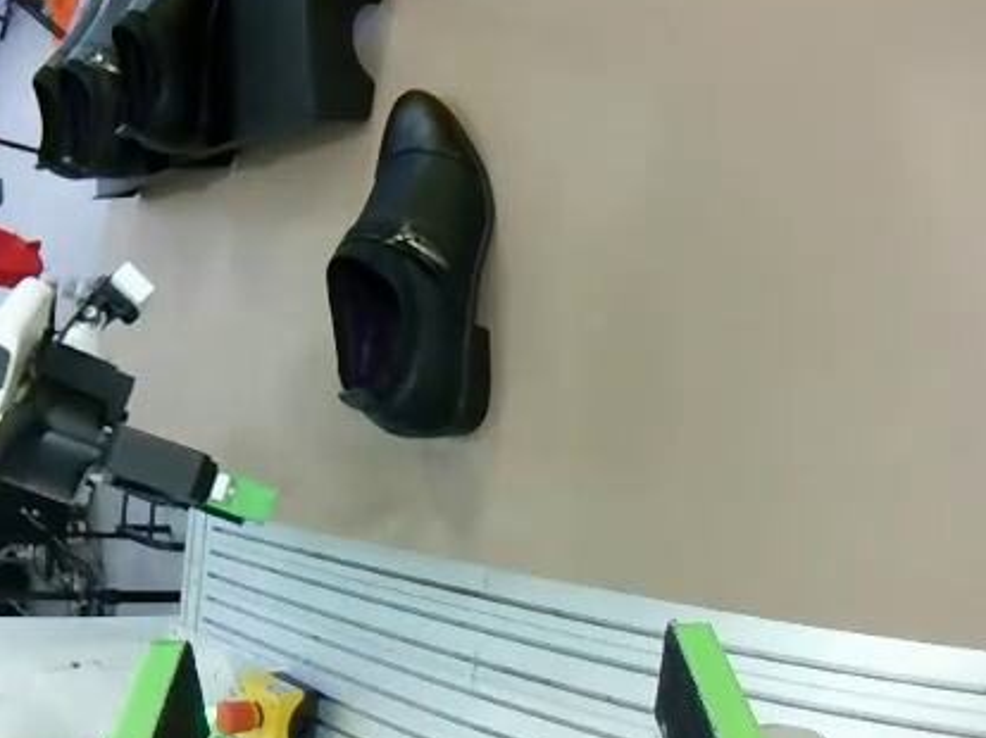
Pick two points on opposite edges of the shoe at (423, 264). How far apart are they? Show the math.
Actual span: about 10.3 cm
Endpoints: (332, 261), (482, 266)
Apparent span = sqrt((482 - 332)^2 + (266 - 261)^2) = 150 px
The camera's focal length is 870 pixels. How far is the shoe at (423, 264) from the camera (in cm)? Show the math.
Distance from the camera = focal length * actual span / apparent span = 870 * 10.3 / 150 = 59.7 cm
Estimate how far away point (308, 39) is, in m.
0.68
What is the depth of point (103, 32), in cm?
81.5
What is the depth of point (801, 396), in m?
0.45
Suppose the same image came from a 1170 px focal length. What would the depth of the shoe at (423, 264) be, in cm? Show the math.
Distance from the camera = focal length * actual span / apparent span = 1170 * 10.3 / 150 = 80.3 cm
